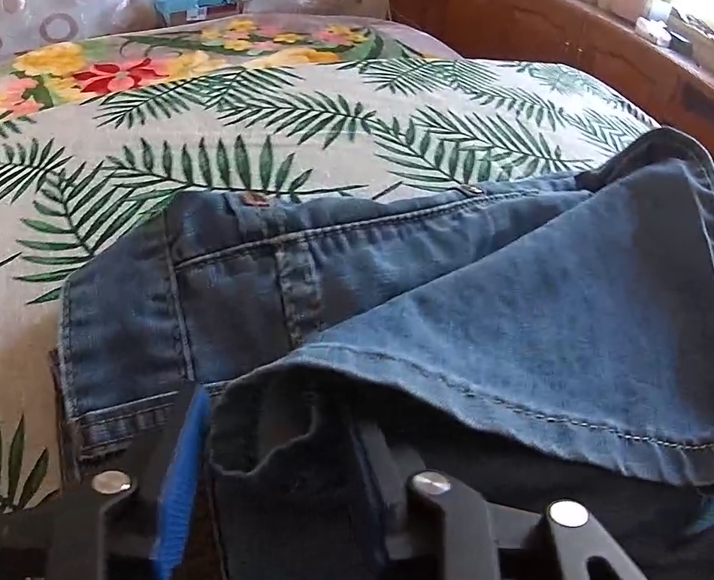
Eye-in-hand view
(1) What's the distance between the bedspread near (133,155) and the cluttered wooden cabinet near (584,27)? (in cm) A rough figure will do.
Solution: 150 cm
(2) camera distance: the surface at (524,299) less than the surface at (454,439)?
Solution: No
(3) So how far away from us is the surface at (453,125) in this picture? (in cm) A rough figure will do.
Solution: 30 cm
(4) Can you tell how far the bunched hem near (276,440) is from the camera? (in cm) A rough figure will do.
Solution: 11 cm
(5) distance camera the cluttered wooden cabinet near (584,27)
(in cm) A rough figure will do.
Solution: 118 cm
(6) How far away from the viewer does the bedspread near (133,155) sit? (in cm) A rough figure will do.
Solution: 23 cm
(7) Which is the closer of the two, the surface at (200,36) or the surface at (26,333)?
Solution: The surface at (26,333)
